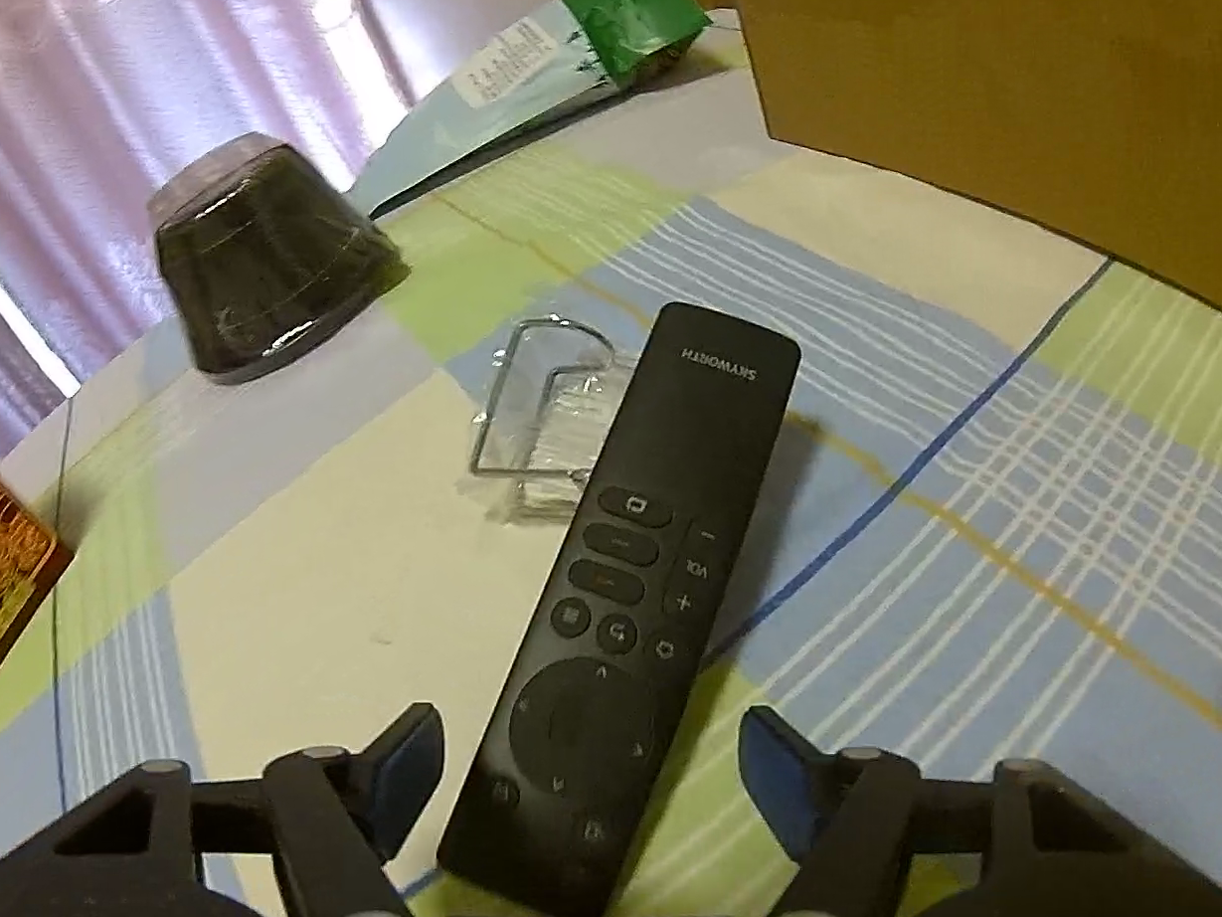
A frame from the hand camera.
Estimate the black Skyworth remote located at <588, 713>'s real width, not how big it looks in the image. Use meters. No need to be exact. 0.04 meters
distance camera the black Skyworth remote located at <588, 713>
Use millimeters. 158 millimeters
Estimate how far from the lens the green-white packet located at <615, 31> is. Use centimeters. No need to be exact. 40 centimeters
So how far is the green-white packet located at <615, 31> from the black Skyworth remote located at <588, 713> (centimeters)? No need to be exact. 44 centimeters
